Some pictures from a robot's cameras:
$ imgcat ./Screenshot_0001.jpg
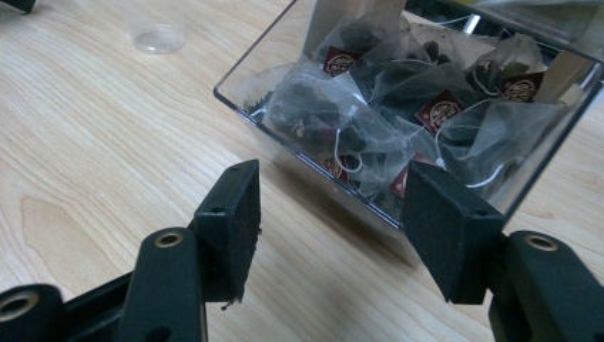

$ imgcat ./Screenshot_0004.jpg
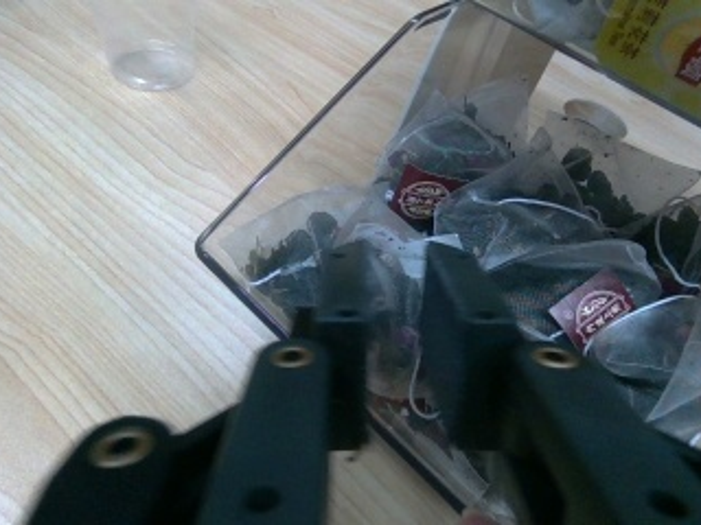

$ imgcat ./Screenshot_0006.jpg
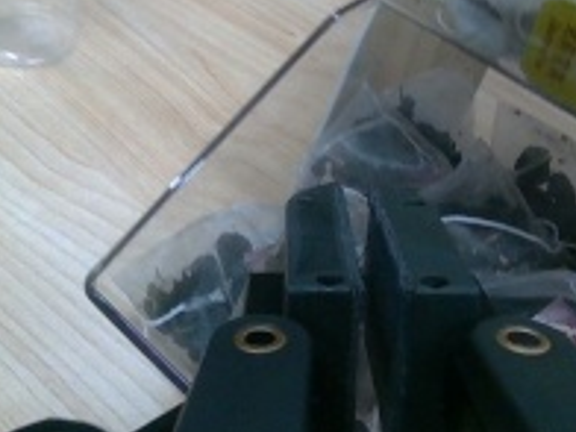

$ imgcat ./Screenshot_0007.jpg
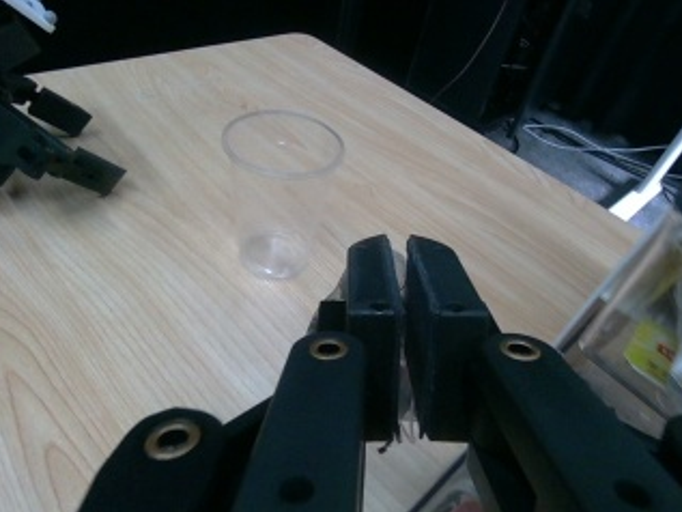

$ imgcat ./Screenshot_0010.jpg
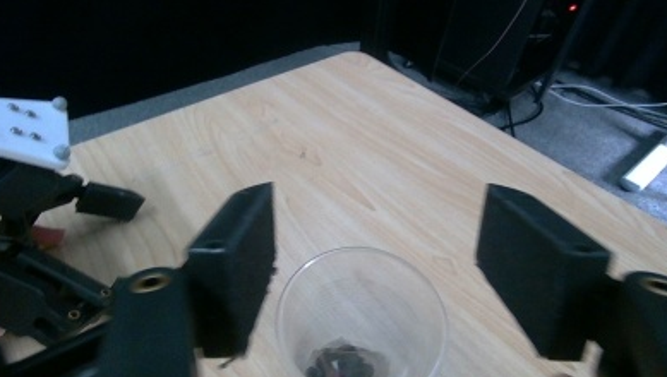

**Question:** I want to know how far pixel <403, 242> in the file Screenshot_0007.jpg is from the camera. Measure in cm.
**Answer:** About 36.9 centimeters from the camera.

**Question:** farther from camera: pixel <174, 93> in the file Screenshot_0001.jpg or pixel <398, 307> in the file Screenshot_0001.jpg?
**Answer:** The more distant is pixel <174, 93> in the file Screenshot_0001.jpg.

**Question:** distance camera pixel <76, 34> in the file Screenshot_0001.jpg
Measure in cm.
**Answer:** Around 29.6 centimeters.

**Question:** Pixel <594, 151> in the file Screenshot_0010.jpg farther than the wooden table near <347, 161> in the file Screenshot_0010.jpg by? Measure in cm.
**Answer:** About 106.0 centimeters.

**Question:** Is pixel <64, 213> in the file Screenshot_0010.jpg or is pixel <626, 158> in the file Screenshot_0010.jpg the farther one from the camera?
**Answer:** Pixel <626, 158> in the file Screenshot_0010.jpg, it's more distant.

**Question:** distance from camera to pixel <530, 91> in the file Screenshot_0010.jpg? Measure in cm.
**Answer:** 168.2 centimeters from the camera.

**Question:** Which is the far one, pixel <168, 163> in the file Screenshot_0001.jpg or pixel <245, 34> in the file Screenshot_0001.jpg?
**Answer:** Pixel <245, 34> in the file Screenshot_0001.jpg is further away.

